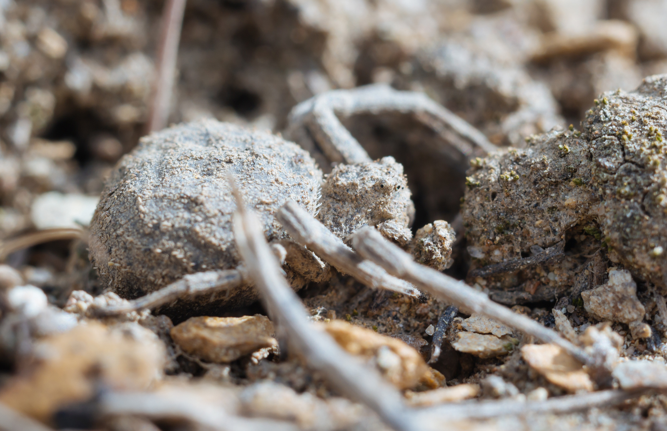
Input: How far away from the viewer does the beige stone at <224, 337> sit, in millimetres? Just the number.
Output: 22
